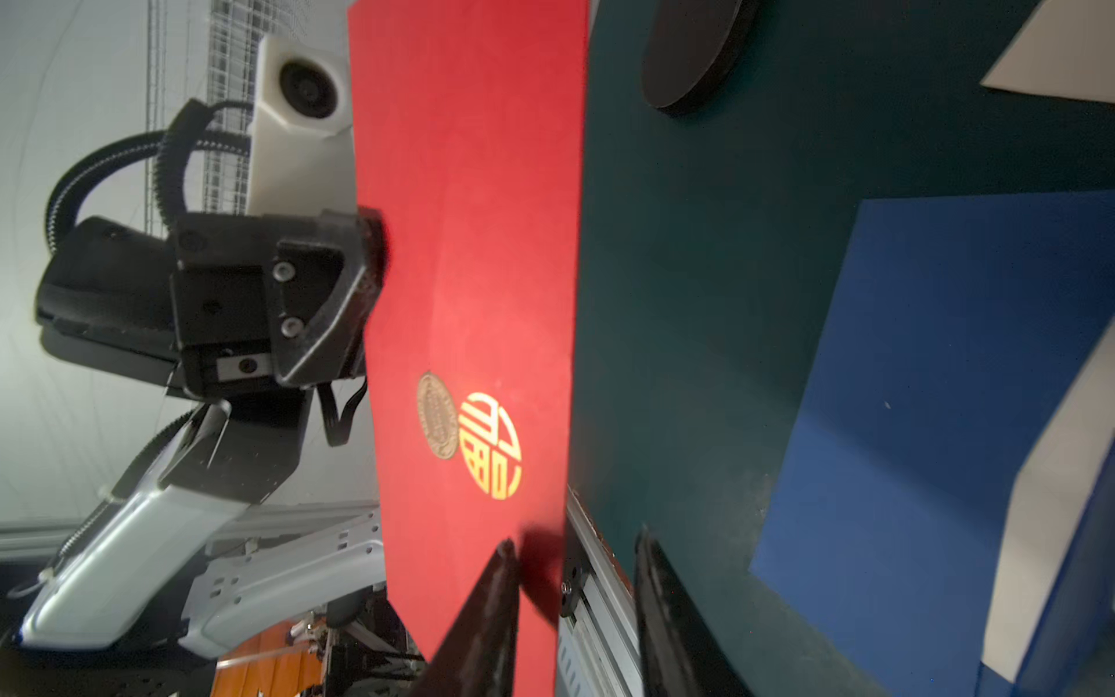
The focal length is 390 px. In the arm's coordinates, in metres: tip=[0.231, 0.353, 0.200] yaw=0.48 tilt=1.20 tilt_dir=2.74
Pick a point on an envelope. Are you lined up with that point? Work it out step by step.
Envelope: at (471, 242)
Spot straight below the gripper: (899, 532)
Gap right in the picture: about 0.004 m
Gap up in the picture: about 0.072 m
Picture right, in the arm's axes = (cos(yaw), sin(yaw)) = (cos(0.48), sin(0.48)) = (0.887, 0.462)
Picture up, in the arm's axes = (-sin(yaw), cos(yaw)) = (-0.462, 0.887)
Move = gap right * picture right + gap up * picture up = 0.004 * (0.887, 0.462) + 0.072 * (-0.462, 0.887) = (-0.030, 0.066) m
Goal = tip + move = (0.231, 0.353) + (-0.030, 0.066) = (0.201, 0.419) m
Distance to move = sqrt((-0.030)^2 + 0.066^2) = 0.072 m
Lined up (within 0.02 m)? 0.072 >= 0.02, so no
